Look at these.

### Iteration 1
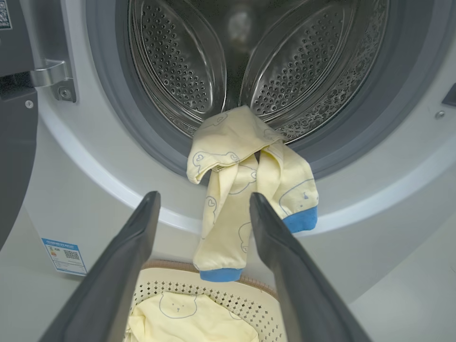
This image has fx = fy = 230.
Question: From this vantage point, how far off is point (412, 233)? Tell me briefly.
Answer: Point (412, 233) sits about 0.34 m away.

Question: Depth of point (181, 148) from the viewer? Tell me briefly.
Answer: Close to 0.30 m.


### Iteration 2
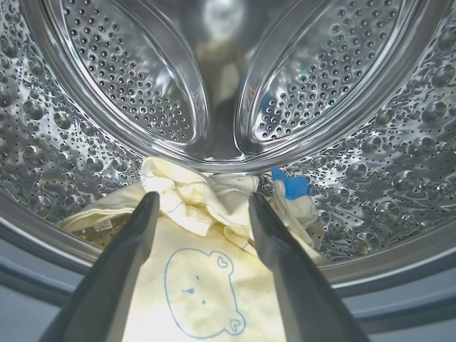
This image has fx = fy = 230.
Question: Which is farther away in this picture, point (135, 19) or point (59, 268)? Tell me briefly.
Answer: Point (135, 19) is deeper.

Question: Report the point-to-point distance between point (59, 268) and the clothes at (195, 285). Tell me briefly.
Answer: I get 0.10 m.


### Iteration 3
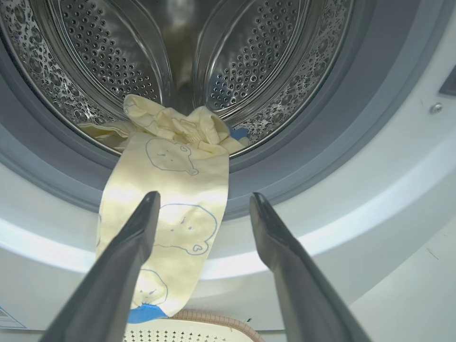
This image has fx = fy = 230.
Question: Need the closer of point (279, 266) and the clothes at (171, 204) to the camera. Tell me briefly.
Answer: It's point (279, 266).

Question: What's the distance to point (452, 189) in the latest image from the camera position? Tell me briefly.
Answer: Maybe 0.22 m.

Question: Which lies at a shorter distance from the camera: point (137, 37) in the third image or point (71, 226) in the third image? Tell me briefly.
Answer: Going with point (71, 226) in the third image.

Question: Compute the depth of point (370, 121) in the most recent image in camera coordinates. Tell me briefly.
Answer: Its depth is about 0.19 m.

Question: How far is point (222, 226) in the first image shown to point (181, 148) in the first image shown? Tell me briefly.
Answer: Somewhere around 0.12 m.

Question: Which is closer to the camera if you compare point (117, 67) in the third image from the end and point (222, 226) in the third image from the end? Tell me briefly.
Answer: Point (117, 67) in the third image from the end is closest.

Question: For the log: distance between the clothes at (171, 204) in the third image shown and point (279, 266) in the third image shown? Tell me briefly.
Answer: It's about 0.15 m.

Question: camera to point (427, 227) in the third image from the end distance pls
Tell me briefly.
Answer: Roughly 0.33 m from the viewpoint.

